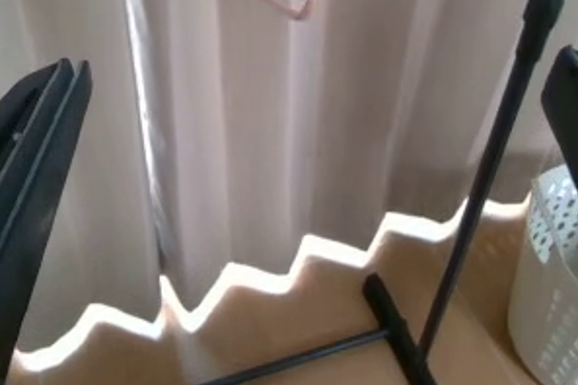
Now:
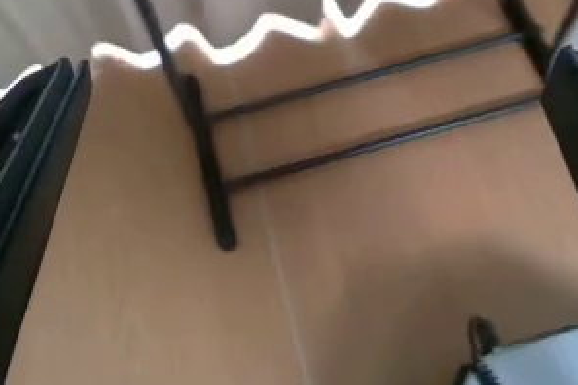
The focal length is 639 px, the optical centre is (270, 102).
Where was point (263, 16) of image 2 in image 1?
[90, 307]
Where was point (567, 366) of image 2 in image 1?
out of view
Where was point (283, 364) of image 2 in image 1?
out of view
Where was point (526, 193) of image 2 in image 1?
out of view
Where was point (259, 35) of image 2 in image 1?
[85, 331]
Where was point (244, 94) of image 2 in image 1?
out of view
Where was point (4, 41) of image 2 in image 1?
out of view
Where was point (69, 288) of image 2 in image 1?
out of view
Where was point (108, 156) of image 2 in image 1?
out of view
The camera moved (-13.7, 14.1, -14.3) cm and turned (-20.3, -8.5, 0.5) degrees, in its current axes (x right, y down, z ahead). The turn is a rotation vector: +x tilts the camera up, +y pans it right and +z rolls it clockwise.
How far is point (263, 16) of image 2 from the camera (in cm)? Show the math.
Same point in image 1: (90, 307)
Lens distortion: small
Corrected for the turn = (90, 307) rotated by (20.3, 8.5, -0.5) degrees = (196, 72)
Shift in x = 196 − 263 = -67 px
Pixels from centre = 196 − 270 = -74 px
Depth = (focal length × move right − pixels from centre × move ahead) ÷ shift = (639 × (-13.7) − (-74) × (-14.3)) ÷ (-67) = (-8754.3 − 1058.2) ÷ (-67) = -9812.5 ÷ (-67) = 146.5 cm
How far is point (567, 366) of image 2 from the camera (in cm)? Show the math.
Same point in image 1: out of view, so can't triangulate
Estimated depth ≈ 86.3 cm
